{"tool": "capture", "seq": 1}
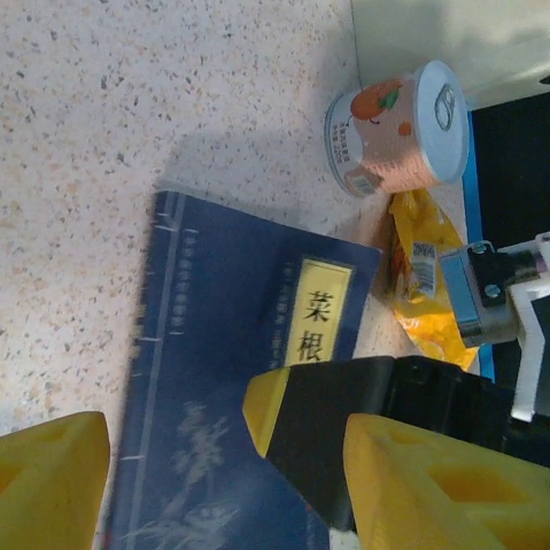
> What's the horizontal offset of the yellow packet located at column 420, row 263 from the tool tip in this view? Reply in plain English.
0.13 m right, more or less.
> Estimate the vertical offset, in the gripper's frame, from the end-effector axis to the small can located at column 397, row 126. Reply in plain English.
0.03 m up in the wrist view.
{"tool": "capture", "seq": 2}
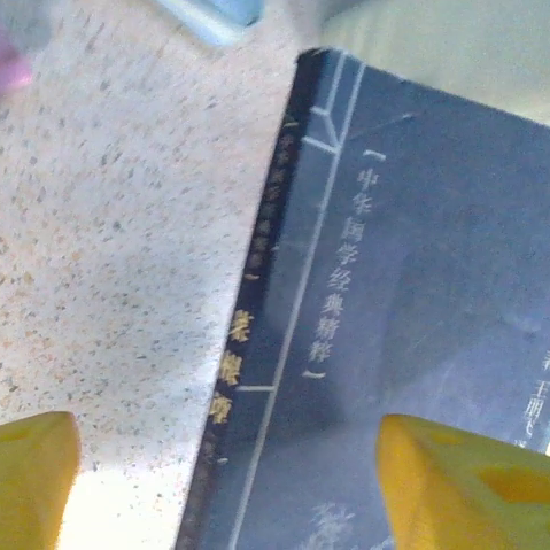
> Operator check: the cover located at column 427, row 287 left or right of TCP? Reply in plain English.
From what I can see, right.
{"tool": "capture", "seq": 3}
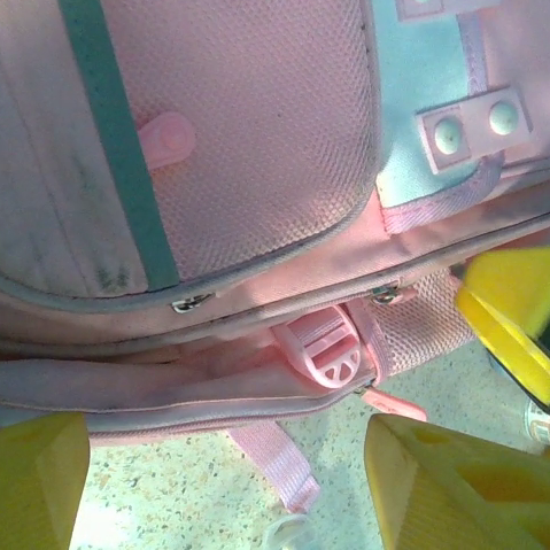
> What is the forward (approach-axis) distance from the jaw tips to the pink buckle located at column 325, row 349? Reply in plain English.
Still 0.08 m.
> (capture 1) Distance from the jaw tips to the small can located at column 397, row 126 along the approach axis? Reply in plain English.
The small can located at column 397, row 126: 0.21 m.
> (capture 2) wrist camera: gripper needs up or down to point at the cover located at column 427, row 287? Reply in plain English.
Move the hand up.
